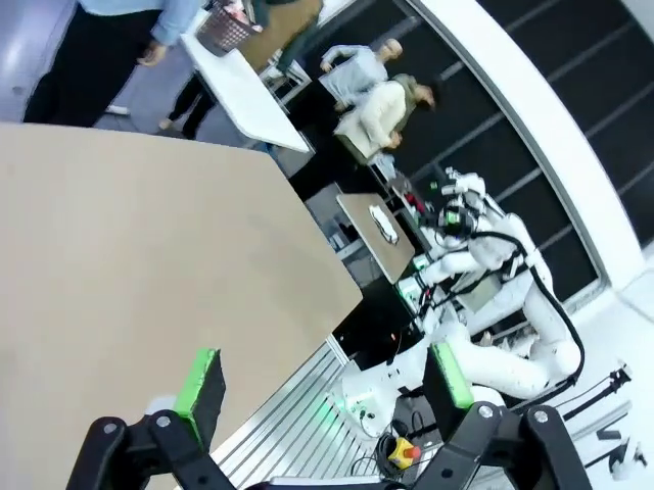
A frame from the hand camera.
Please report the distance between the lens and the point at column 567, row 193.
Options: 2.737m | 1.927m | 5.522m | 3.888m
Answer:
3.888m
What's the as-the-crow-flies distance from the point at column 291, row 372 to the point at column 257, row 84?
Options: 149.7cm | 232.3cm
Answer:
149.7cm
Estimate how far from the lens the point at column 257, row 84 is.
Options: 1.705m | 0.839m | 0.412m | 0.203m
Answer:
1.705m
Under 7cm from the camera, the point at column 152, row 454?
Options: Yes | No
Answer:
No
